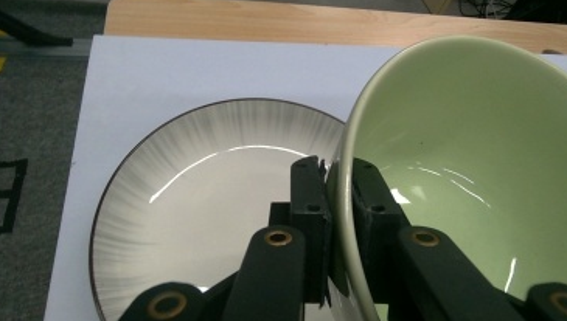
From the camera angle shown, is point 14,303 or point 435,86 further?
point 14,303

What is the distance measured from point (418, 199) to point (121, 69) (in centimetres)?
24.7

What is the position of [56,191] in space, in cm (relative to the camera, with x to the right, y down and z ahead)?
(-58.7, 8.1, 89.1)

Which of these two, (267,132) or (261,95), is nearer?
(267,132)

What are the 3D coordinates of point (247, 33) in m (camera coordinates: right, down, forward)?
(-0.037, -0.135, 0.360)

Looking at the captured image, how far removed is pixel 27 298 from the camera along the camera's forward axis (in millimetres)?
745

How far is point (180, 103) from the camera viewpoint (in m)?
0.264

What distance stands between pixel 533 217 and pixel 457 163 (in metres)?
0.033

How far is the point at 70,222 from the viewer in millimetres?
206

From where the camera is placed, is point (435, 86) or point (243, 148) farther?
point (243, 148)

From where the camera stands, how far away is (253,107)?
227mm

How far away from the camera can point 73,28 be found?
3.927 feet

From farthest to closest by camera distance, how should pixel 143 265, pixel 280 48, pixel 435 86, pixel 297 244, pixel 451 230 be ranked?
pixel 280 48
pixel 143 265
pixel 451 230
pixel 435 86
pixel 297 244

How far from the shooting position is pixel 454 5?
1528 mm

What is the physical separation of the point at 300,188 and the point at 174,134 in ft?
0.483

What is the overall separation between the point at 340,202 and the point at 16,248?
0.984m

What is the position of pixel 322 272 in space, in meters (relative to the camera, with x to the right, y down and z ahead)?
(0.009, 0.025, 0.075)

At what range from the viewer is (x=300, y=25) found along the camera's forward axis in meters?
0.378

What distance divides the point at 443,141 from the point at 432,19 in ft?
1.203

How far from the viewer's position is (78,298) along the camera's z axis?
18.5 centimetres

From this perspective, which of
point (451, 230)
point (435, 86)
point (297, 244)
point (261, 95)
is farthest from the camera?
point (261, 95)

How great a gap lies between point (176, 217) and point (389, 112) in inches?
5.66

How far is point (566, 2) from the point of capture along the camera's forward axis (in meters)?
1.024
